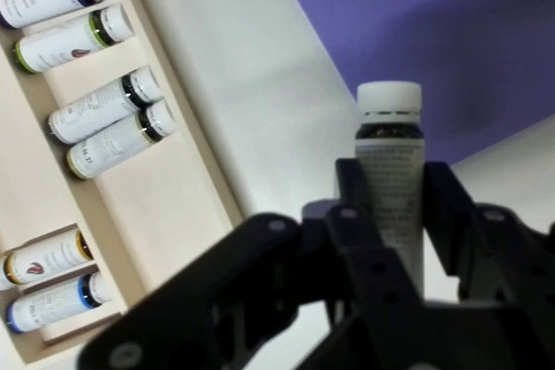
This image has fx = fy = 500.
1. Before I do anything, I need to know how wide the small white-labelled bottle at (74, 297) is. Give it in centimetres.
2.3 cm.
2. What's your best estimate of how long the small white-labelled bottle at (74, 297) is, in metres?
0.076 m.
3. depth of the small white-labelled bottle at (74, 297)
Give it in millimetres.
328 mm.
